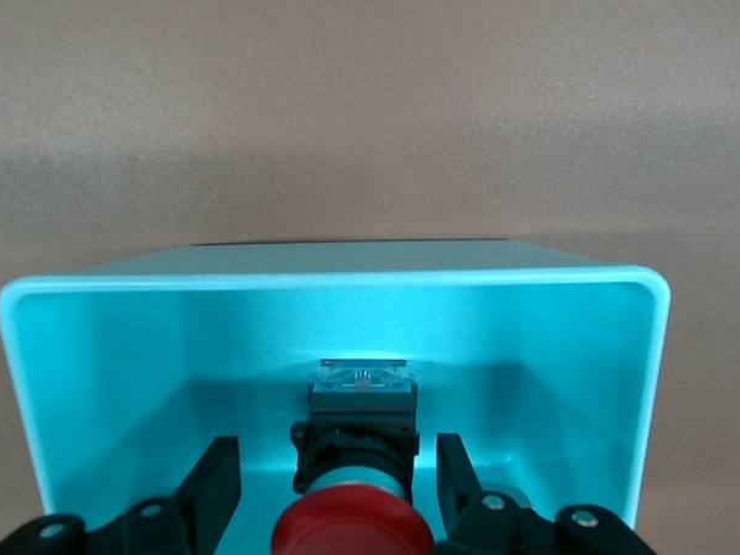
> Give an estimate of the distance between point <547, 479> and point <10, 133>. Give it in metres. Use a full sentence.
The distance from point <547, 479> to point <10, 133> is 0.213 metres.
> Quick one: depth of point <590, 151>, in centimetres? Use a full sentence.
The camera is separated from point <590, 151> by 15.9 centimetres.
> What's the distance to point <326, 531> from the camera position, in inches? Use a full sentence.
The distance from the camera to point <326, 531> is 4.0 inches.
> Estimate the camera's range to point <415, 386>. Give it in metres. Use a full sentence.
From where the picture was taken, point <415, 386> is about 0.157 metres away.
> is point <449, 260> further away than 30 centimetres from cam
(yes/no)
No.
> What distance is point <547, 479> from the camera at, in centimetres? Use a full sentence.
In this image, the depth of point <547, 479> is roughly 15.4 centimetres.
